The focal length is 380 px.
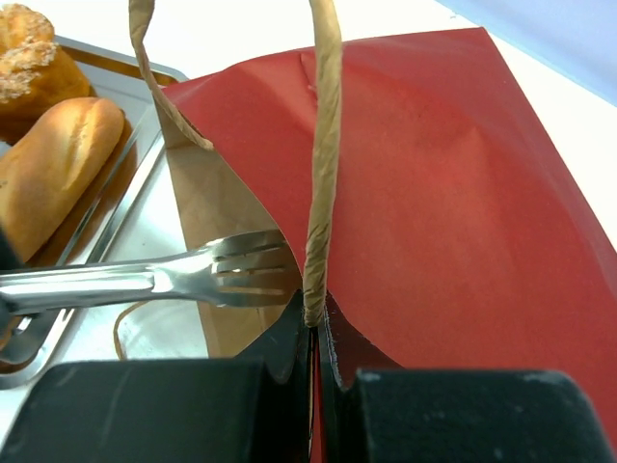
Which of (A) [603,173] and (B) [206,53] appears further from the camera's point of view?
(B) [206,53]

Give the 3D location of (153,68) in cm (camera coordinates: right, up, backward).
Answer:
(-18.2, 19.0, -42.1)

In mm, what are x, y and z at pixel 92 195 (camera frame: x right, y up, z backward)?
(-226, 43, -379)

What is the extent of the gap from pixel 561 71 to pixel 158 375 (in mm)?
523

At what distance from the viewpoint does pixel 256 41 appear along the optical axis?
44.3cm

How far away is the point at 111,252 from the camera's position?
0.36 metres

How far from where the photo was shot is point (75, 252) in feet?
1.18

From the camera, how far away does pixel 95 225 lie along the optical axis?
1.210 ft

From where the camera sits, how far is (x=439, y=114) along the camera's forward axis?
240mm

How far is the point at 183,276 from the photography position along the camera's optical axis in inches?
7.85

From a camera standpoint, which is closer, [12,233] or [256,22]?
[12,233]

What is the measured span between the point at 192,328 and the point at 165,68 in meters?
0.29

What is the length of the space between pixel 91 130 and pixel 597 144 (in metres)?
0.51

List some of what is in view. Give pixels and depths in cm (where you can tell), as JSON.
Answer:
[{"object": "long loaf", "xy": [53, 164], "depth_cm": 34.3}, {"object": "red paper", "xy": [463, 174]}, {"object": "seeded roll", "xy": [34, 48], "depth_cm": 34.6}]

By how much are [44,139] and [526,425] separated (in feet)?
1.40

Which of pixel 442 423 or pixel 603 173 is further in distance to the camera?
pixel 603 173

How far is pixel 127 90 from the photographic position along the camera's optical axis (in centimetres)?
42.2

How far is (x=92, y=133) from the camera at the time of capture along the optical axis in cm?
36.0
